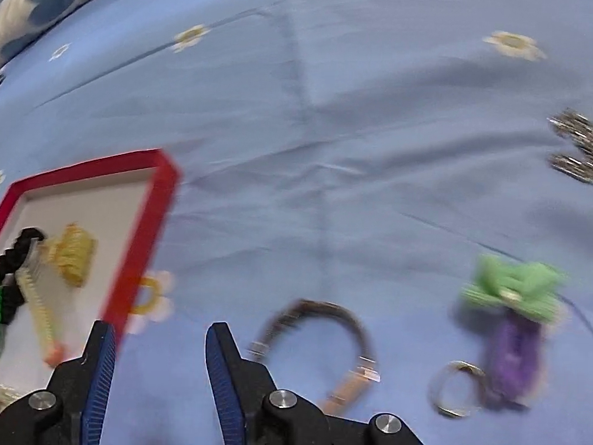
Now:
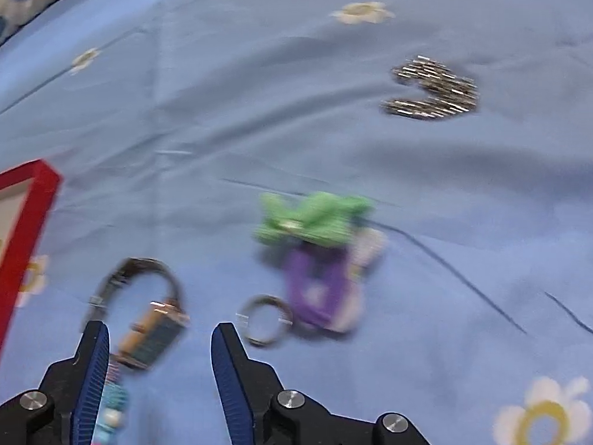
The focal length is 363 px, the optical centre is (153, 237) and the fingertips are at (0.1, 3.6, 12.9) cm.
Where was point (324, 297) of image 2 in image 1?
[517, 370]
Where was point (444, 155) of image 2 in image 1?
out of view
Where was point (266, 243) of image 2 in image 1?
[469, 306]
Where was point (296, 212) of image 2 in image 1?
[515, 281]
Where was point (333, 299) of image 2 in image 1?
[525, 373]
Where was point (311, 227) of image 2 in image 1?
[529, 300]
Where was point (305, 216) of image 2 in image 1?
[524, 288]
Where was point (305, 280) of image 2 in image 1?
[506, 351]
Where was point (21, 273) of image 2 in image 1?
[133, 290]
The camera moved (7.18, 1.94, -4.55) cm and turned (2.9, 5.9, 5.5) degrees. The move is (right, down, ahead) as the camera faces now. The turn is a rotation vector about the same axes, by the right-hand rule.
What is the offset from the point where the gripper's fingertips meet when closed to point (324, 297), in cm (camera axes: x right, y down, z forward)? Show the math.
In image 1: (517, 370)
Lens distortion: too large to triangulate
Estimated depth: about 13.5 cm
Right of the camera: about 7.0 cm
Down from the camera: about 2.4 cm
From the fingertips = (right, down, depth) - fingertips = (7.0, 2.4, 13.5) - (0.1, 3.6, 12.9) = (6.9, -1.2, 0.6) cm
Between the fingers? no
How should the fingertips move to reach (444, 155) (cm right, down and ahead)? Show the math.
In image 1: out of view, so can't triangulate
Estimated depth: about 14.0 cm
Right of the camera: about 15.1 cm
Down from the camera: about -4.3 cm
From the fingertips = (right, down, depth) - fingertips = (15.1, -4.3, 14.0) - (0.1, 3.6, 12.9) = (15.0, -7.9, 1.1) cm
Between the fingers? no
